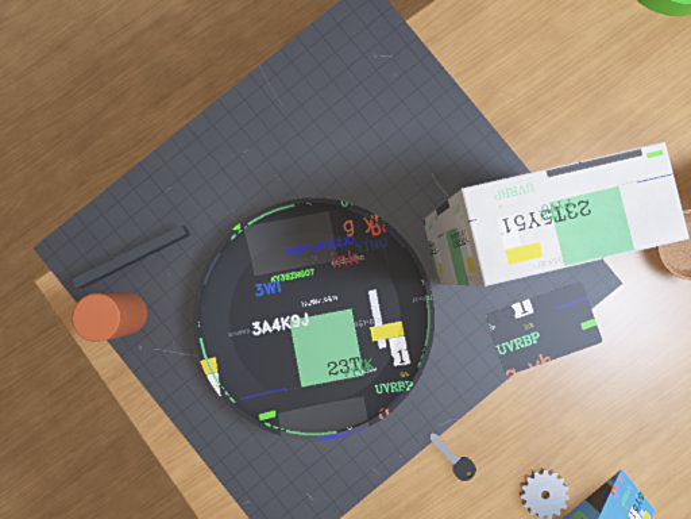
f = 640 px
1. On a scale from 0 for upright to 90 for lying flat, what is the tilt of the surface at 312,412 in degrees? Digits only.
64
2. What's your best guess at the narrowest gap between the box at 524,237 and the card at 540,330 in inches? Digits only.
1
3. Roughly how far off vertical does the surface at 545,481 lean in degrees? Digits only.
87
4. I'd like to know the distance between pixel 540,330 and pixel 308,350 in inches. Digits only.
8
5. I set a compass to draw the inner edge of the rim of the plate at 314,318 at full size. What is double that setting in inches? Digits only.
7
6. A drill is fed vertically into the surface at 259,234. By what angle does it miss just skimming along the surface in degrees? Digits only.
62
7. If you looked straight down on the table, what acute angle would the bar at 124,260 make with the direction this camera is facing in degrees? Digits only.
63
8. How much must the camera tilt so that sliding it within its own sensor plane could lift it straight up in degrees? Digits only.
88
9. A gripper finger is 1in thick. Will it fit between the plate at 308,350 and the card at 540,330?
Yep.
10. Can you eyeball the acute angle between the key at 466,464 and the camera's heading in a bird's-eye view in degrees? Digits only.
44
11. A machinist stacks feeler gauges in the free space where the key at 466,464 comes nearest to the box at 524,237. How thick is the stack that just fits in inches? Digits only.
5
